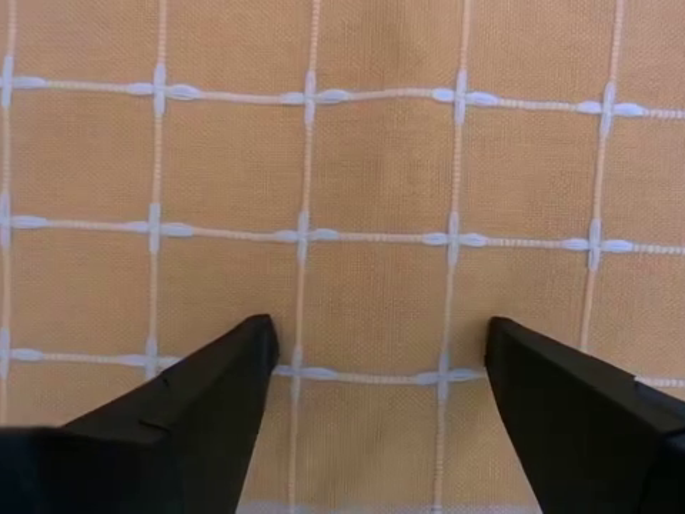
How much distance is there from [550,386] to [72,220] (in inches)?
4.14

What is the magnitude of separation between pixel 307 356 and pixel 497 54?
0.264ft

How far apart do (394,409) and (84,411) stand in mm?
75

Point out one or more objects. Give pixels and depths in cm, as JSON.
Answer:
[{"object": "yellow grid towel", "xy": [317, 187], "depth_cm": 10.5}]

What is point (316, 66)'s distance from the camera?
4.04 inches

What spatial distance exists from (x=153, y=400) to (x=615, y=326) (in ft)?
0.333

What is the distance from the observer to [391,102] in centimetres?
10.4

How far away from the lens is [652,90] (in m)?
0.106

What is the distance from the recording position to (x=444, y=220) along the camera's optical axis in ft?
0.350

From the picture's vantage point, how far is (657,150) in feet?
0.351

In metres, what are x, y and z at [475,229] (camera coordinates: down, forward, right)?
(-0.006, 0.107, 0.030)

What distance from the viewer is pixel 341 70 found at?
10.3 cm

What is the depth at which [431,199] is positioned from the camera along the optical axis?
0.348 ft

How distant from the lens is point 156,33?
0.101 metres

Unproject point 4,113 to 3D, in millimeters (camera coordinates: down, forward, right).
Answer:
(-33, 101, -77)
